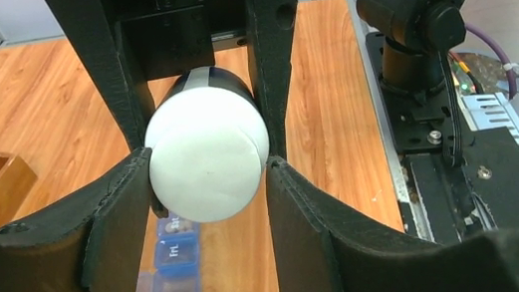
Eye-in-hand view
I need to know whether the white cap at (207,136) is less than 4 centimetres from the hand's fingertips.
yep
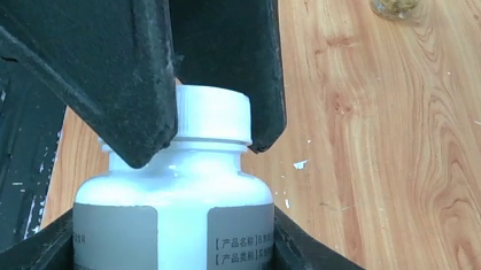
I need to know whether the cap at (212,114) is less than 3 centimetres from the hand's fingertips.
nope
